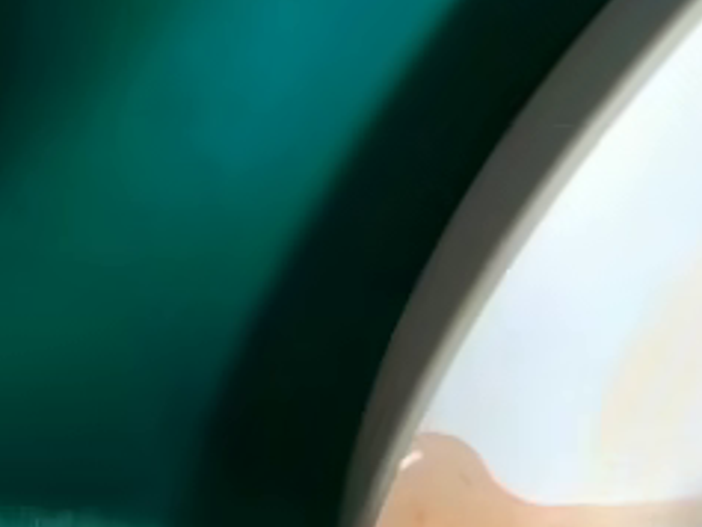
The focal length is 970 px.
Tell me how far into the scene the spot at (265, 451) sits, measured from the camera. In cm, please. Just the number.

9.7

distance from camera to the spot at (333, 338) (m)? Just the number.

0.093

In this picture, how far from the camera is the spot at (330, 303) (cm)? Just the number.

9.2

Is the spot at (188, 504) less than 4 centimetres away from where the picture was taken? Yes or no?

no

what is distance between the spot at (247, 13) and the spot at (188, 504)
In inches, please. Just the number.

2.0

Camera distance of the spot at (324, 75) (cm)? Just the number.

8.2

